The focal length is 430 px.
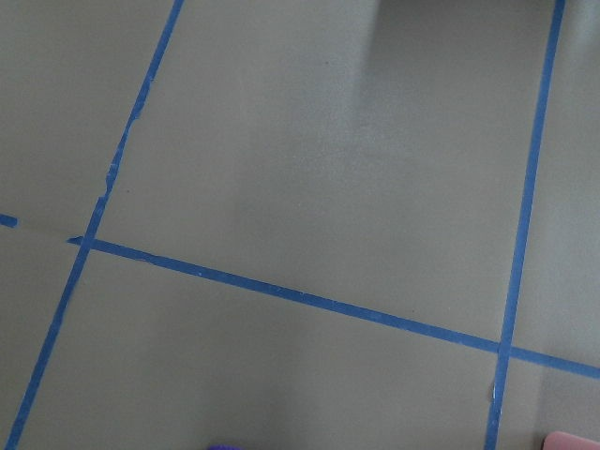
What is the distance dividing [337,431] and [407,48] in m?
0.38

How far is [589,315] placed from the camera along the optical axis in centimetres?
39.9

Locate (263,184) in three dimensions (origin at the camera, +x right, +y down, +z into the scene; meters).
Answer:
(-0.035, -0.038, 0.422)

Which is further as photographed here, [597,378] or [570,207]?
[570,207]

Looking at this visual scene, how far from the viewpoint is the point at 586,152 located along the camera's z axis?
43.3 centimetres

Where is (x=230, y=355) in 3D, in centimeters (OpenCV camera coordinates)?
(-6.3, 11.9, 38.7)

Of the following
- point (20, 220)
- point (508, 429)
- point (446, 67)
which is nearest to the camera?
point (508, 429)

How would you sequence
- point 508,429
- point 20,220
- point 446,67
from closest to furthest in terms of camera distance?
1. point 508,429
2. point 20,220
3. point 446,67

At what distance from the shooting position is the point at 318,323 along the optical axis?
15.52 inches

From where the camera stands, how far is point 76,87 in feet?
1.44

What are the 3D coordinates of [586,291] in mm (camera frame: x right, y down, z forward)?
(268, 63, 403)

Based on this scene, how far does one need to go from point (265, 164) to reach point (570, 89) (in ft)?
1.07

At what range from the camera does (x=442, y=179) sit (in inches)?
16.72

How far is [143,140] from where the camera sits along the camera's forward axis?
42.9cm

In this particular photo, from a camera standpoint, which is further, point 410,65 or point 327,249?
point 410,65

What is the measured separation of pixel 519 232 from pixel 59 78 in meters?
0.48

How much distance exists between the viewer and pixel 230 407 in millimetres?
378

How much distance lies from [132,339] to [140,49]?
0.29 meters

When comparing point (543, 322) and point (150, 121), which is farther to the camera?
point (150, 121)

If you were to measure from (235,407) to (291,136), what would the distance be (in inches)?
10.16

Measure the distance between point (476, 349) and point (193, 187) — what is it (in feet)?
1.00

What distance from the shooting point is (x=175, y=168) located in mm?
424

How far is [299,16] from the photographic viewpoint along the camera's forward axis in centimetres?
46.0
